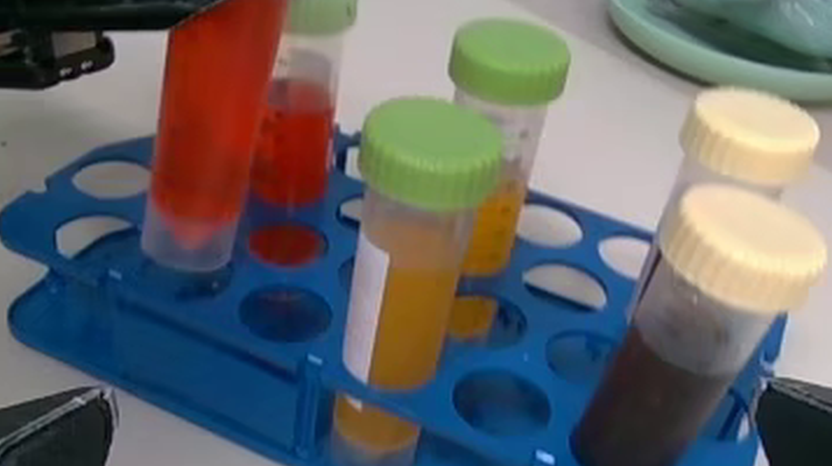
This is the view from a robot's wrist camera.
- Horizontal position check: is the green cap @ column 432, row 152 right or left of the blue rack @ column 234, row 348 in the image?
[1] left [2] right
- 2
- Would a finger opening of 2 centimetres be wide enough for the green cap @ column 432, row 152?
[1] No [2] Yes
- 1
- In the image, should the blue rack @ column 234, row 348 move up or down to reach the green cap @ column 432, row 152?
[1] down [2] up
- 2
